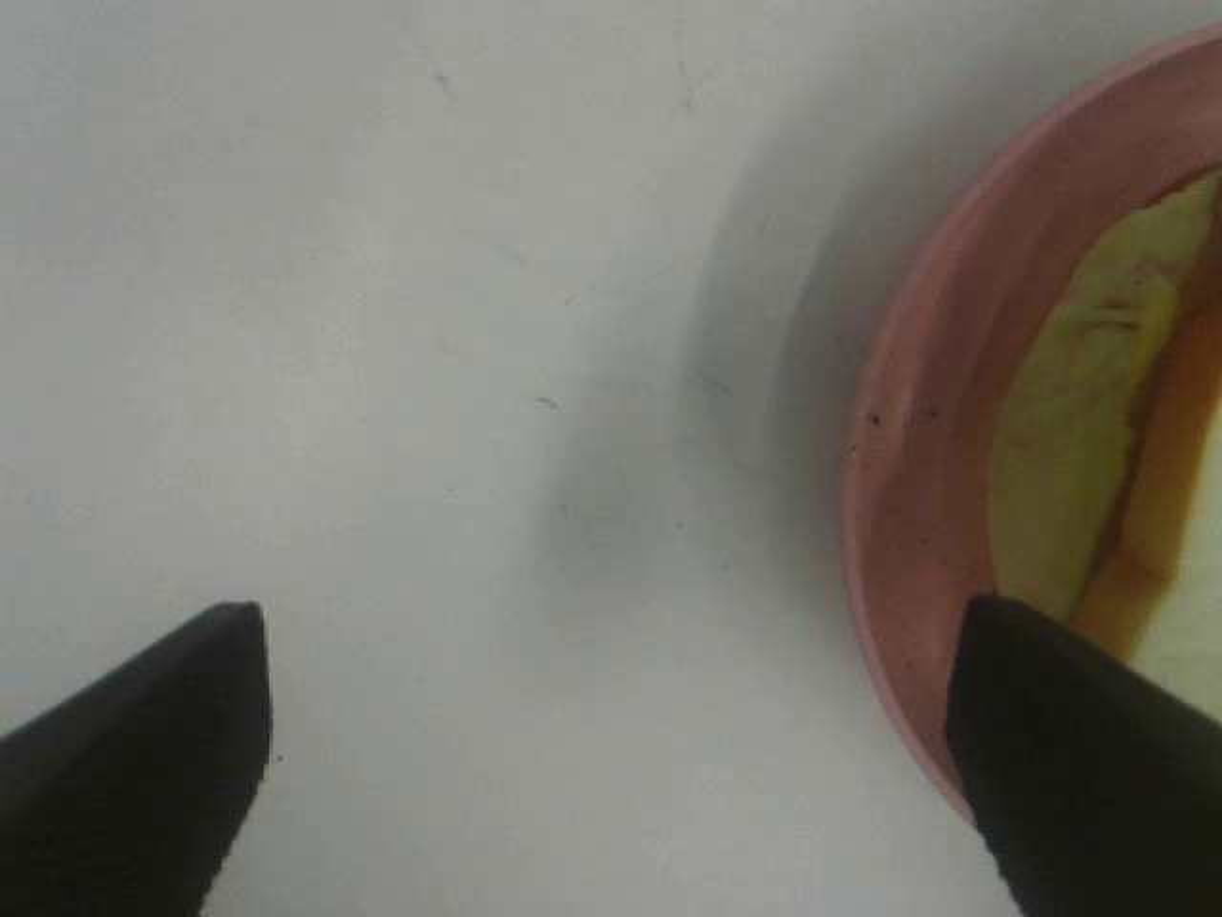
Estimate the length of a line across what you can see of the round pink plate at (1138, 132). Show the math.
Real span ≈ 15.3 cm
Opposite edges: (877, 684), (1121, 65)
Apparent span = √((1121 − 877)² + (684 − 65)²) = 665 px
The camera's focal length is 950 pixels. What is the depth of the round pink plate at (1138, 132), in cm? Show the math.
Depth = focal length × real span / apparent span = 950 × 15.3 / 665 = 21.9 cm
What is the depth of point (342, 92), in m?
0.231
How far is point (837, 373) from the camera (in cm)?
23.9
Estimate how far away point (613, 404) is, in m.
0.238
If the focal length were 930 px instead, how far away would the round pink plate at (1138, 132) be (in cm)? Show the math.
Depth = focal length × real span / apparent span = 930 × 15.3 / 665 = 21.4 cm
